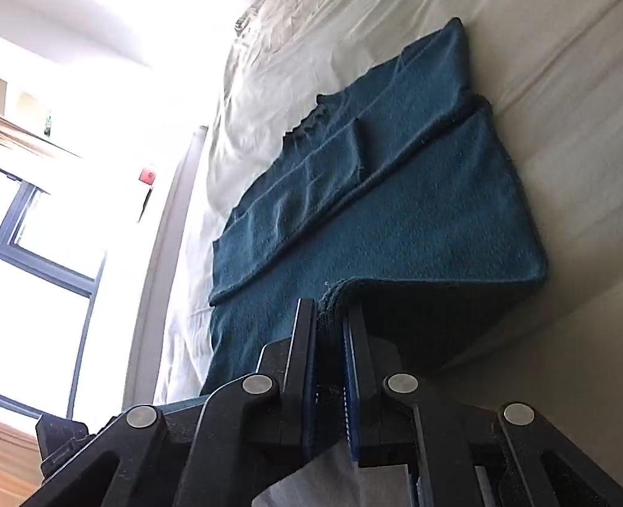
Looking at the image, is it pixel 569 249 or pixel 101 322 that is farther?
pixel 101 322

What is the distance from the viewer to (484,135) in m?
0.288

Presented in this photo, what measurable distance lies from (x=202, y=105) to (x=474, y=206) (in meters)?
2.279

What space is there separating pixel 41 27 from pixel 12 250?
1451 mm

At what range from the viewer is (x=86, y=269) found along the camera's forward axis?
2.181 metres

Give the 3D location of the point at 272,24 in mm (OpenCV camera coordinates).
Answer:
(-154, -840, 1202)

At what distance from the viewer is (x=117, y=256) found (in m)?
2.308

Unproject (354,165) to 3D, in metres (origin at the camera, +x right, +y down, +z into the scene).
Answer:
(0.051, -0.103, 0.434)

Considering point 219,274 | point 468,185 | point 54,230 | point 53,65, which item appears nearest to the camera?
point 468,185

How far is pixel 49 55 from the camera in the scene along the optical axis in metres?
1.643

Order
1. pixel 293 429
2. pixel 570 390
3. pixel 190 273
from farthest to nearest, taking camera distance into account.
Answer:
pixel 190 273 → pixel 570 390 → pixel 293 429

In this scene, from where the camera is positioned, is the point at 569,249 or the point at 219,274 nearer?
the point at 569,249

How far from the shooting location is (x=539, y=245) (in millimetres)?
228

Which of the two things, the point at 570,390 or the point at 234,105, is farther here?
the point at 234,105

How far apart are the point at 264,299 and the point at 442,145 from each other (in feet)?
1.023

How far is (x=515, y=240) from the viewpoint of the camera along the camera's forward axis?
0.800 ft

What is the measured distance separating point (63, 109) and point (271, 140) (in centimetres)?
210.9

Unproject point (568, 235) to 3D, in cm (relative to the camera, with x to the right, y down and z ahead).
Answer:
(16.9, -0.7, 20.6)

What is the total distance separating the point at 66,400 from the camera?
179.0 cm

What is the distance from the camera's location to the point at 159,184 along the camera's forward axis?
222.0cm

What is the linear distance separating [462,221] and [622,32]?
0.718ft

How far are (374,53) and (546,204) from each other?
38.6 cm

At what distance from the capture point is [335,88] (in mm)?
558
